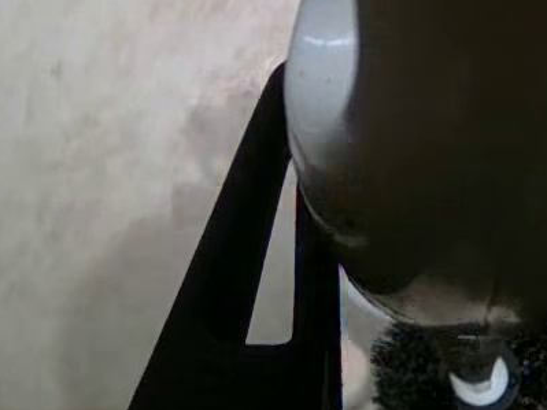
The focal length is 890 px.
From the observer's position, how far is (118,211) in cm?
58.7

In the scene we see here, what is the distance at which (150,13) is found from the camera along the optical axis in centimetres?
57.3

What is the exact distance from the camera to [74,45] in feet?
1.917

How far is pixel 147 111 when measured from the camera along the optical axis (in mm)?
578

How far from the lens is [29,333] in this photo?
604mm

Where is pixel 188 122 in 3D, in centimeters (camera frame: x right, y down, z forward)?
(-5.3, -5.4, 57.4)

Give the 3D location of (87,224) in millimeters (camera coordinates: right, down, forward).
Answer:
(-119, 11, 591)

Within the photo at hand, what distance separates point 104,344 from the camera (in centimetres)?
59.6

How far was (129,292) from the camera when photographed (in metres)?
0.590

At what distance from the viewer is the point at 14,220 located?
0.600 m
